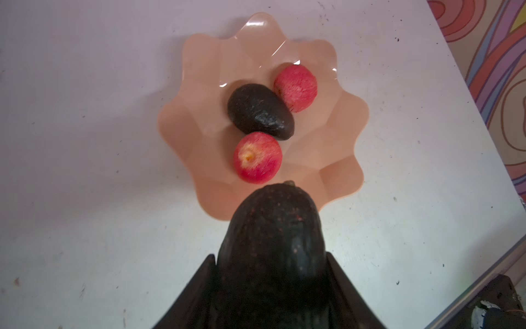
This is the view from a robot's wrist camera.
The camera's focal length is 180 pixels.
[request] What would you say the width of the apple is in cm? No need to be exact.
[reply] It measures about 6 cm.
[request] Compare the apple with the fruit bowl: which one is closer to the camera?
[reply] The apple.
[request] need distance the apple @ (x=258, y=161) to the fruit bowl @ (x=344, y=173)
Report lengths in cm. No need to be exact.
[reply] It's about 12 cm.
